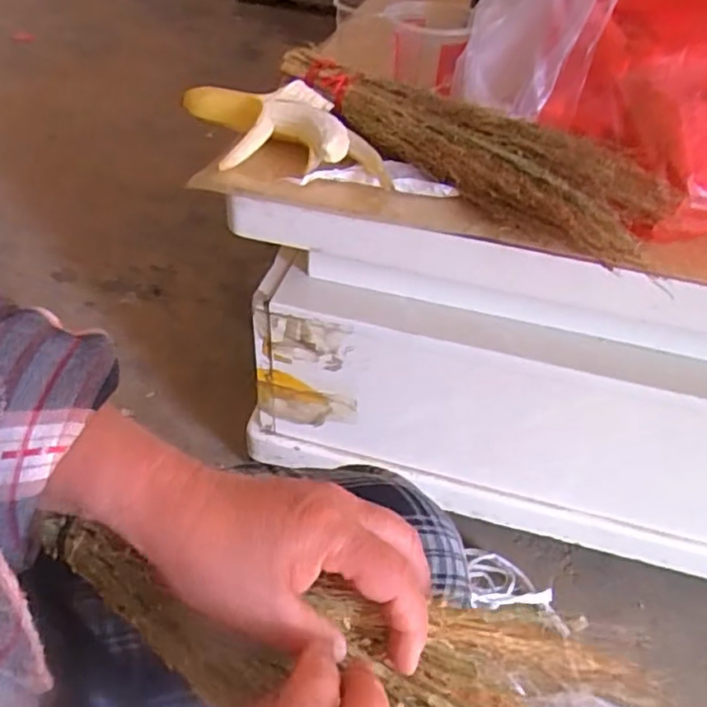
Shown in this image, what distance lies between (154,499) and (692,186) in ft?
1.331

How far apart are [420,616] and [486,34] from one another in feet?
1.474

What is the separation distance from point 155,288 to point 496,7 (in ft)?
2.539

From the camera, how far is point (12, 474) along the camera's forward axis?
0.855ft

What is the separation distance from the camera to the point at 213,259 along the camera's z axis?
1.178 meters

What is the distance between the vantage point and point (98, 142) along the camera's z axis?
4.983 ft

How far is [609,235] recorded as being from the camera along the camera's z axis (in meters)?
0.425

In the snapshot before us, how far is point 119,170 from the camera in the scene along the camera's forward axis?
145.3 centimetres

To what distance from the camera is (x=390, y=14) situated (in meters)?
0.567

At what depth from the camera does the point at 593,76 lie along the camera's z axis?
46.9 centimetres

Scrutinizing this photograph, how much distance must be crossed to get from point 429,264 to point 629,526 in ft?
1.303

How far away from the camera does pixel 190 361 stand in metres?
1.003

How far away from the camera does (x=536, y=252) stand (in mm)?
492

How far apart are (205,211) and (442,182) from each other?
867 mm

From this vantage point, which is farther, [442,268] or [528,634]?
[442,268]

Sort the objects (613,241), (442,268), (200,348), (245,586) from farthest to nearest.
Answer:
(200,348) → (442,268) → (613,241) → (245,586)

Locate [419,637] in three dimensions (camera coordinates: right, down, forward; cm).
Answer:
(2.7, 11.6, 26.3)

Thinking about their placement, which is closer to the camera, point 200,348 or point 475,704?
point 475,704

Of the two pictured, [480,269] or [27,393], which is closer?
[27,393]

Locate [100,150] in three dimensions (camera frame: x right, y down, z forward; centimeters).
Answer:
(-58.7, -47.2, 149.5)

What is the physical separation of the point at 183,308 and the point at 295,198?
0.601 meters

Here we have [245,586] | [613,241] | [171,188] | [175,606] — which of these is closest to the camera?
[245,586]

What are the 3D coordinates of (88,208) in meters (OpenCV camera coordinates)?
(-0.538, -0.295, 1.305)
